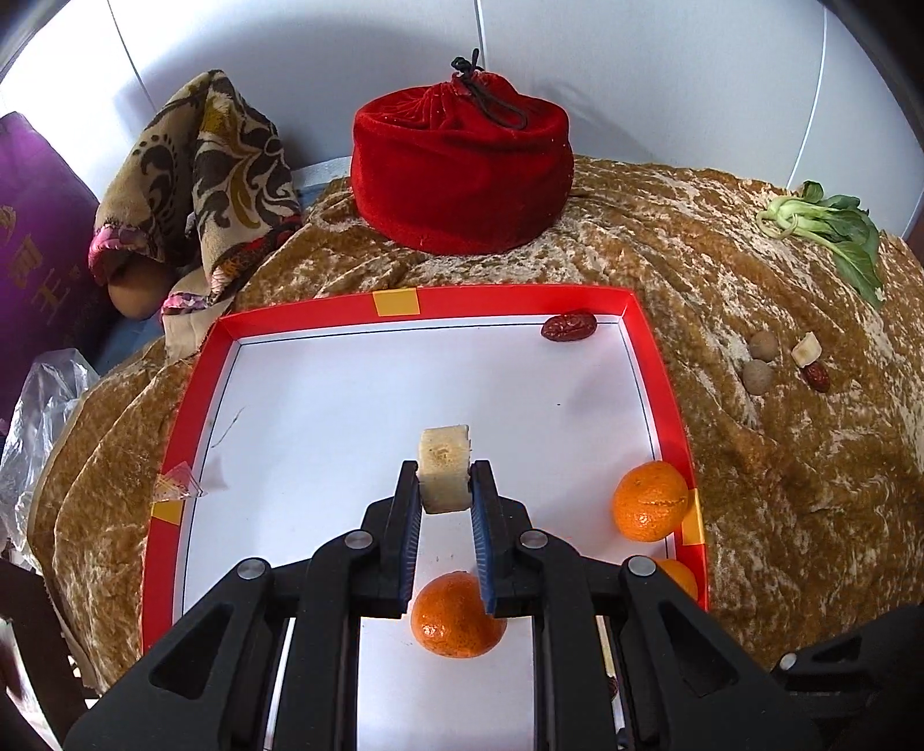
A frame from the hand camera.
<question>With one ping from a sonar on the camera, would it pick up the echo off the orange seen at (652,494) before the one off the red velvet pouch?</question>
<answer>yes</answer>
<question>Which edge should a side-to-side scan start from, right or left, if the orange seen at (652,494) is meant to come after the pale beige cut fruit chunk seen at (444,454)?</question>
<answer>left</answer>
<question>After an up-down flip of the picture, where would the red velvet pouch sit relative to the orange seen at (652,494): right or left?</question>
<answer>left</answer>
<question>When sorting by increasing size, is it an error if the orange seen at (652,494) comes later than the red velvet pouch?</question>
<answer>yes</answer>
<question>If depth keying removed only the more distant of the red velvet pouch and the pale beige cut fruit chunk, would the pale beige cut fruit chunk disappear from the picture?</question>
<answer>no</answer>
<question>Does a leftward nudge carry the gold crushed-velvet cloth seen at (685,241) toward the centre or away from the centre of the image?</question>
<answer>toward the centre</answer>
